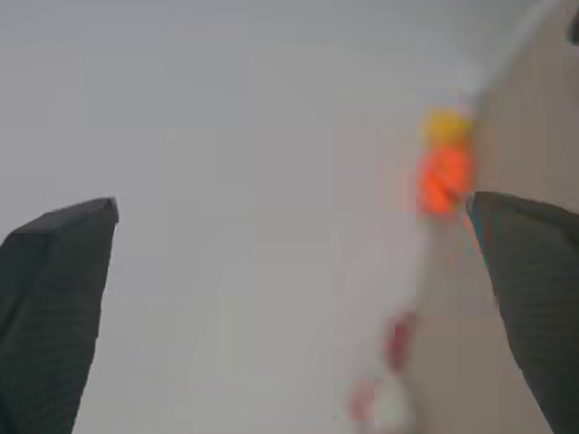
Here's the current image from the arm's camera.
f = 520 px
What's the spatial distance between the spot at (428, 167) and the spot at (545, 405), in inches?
27.4 inches

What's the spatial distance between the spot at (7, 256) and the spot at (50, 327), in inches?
0.5 inches

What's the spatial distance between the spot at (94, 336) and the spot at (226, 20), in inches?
31.3 inches

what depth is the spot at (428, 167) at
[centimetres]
75.4 centimetres

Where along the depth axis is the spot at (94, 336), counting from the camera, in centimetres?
8.9 centimetres

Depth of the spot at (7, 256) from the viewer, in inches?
2.7 inches

